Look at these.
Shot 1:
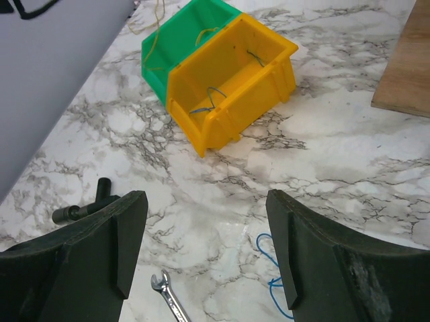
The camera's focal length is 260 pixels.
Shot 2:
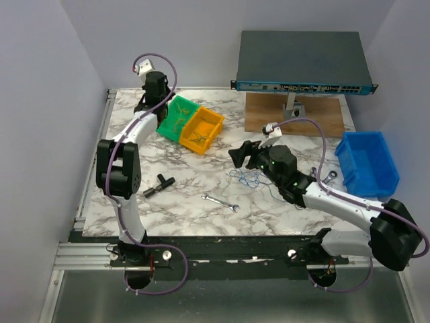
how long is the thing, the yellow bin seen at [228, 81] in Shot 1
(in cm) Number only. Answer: 18.6
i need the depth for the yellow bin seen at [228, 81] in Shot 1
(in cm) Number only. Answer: 43.3
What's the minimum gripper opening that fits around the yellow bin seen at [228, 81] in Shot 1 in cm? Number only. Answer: 13.0
